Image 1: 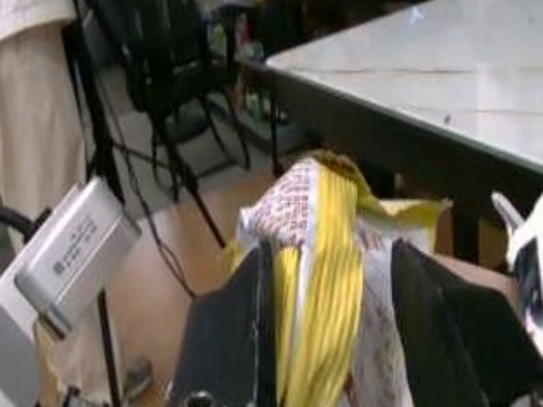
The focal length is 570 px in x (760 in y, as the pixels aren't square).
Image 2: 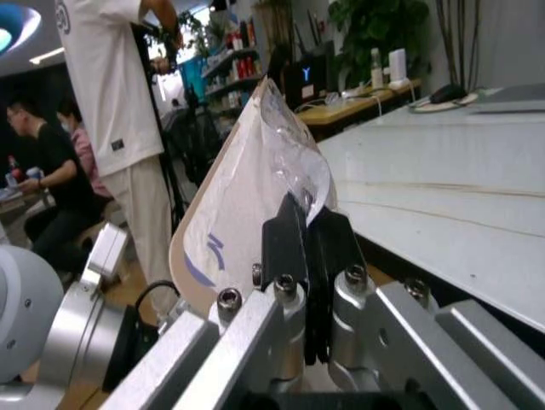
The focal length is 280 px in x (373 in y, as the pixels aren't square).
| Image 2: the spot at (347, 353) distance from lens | 9.4 cm |
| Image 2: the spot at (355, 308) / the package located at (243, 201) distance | 8.2 cm |
